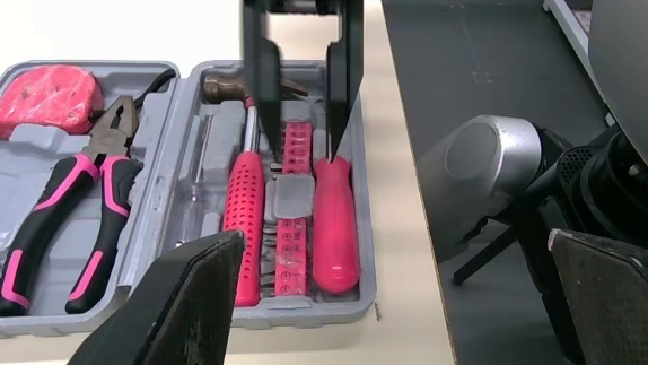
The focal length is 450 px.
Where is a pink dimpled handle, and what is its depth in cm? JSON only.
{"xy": [242, 214], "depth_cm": 24.2}
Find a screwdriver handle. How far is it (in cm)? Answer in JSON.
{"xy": [334, 270], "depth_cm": 22.1}
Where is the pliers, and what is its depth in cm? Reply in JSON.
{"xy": [104, 159], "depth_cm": 26.9}
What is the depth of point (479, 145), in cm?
38.9
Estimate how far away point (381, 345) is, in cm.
21.7
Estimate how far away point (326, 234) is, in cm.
23.5
